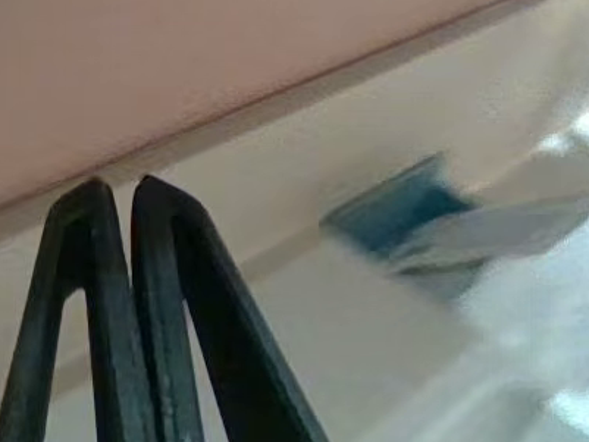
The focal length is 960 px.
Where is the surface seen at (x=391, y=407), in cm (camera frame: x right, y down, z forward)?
(3.6, 7.5, 40.1)

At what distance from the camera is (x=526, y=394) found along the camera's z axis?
1.419 ft

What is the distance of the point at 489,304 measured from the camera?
0.55 m

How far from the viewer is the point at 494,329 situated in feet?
1.77

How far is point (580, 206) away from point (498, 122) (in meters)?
0.09

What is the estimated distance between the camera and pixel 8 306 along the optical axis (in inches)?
13.11

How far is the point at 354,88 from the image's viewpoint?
45.1cm

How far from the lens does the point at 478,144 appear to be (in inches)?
23.63

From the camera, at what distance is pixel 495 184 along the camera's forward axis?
2.107 feet

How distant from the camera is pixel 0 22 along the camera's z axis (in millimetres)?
273

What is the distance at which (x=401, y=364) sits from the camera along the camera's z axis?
42.0cm

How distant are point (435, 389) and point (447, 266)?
0.400ft

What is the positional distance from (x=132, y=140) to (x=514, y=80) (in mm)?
298

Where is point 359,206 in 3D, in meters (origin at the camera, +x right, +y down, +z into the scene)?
(0.029, -0.007, 0.505)

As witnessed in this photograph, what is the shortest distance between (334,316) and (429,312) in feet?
0.15

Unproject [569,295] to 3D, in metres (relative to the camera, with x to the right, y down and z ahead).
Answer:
(0.144, 0.042, 0.575)

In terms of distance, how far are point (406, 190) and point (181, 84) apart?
205 millimetres

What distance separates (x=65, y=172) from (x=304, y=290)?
0.490 feet
